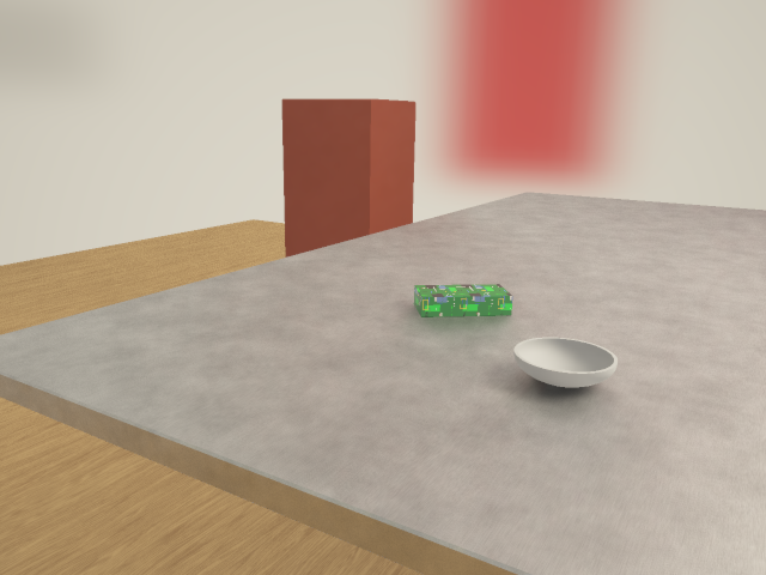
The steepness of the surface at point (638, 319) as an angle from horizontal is 0°.
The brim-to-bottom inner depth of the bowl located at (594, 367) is 2.5 cm.
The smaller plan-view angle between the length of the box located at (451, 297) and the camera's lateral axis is 7°.
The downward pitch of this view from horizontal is 15°.
